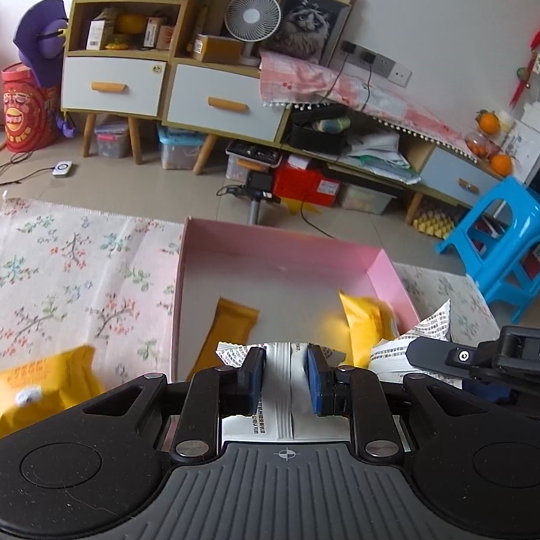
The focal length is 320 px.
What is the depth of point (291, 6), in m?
0.84
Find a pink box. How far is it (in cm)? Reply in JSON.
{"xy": [286, 275], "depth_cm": 38.0}
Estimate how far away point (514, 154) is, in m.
1.13
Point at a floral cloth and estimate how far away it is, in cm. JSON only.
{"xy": [288, 79], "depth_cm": 85.2}
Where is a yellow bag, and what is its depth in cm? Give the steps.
Pixel: (370, 318)
Edge pixels: (350, 330), (395, 325)
Size in the image = sqrt((395 - 350)^2 + (330 - 325)^2) = 45 px
Actual size: about 4.7 cm
Distance from the camera = focal length * actual size / size in the image = 320 * 4.7 / 45 = 33.4 cm
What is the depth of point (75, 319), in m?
0.26
